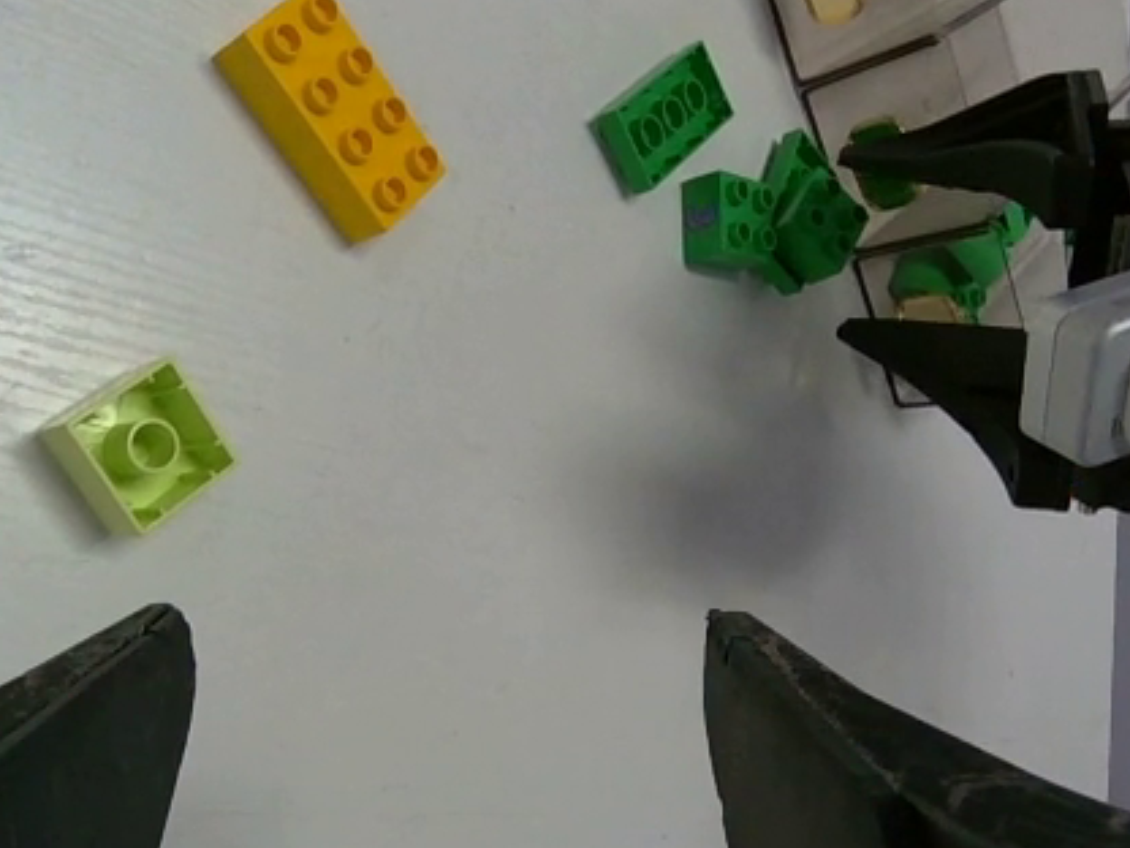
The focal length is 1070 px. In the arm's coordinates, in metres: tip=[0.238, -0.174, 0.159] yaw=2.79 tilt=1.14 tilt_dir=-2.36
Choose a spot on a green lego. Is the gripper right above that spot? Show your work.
Green lego: at (137, 447)
Where the gripper would land: (52, 618)
Offset right in the image: about 0.015 m
Offset up in the image: about 0.042 m
Image right, in the arm's axes = (cos(yaw), sin(yaw)) = (cos(2.79), sin(2.79)) = (-0.939, 0.344)
Image up, in the arm's axes = (-sin(yaw), cos(yaw)) = (-0.344, -0.939)
Move = offset right * image right + offset up * image up = 0.015 * (-0.939, 0.344) + 0.042 * (-0.344, -0.939) = (-0.029, -0.034) m
Target = tip + move = (0.238, -0.174) + (-0.029, -0.034) = (0.209, -0.208) m
Length of the move = sqrt((-0.029)^2 + (-0.034)^2) = 0.045 m
Lined up (within 0.02 m)? 0.045 >= 0.02, so no
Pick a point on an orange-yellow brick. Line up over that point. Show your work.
Orange-yellow brick: at (305, 74)
Where the gripper would land: (52, 618)
Offset right in the image: about 0.051 m
Offset up in the image: about 0.145 m
Image right, in the arm's axes = (cos(yaw), sin(yaw)) = (cos(2.79), sin(2.79)) = (-0.939, 0.344)
Image up, in the arm's axes = (-sin(yaw), cos(yaw)) = (-0.344, -0.939)
Move = offset right * image right + offset up * image up = 0.051 * (-0.939, 0.344) + 0.145 * (-0.344, -0.939) = (-0.098, -0.119) m
Target = tip + move = (0.238, -0.174) + (-0.098, -0.119) = (0.140, -0.293) m
Length of the move = sqrt((-0.098)^2 + (-0.119)^2) = 0.154 m
Lined up already (within 0.02 m)? 0.154 >= 0.02, so no
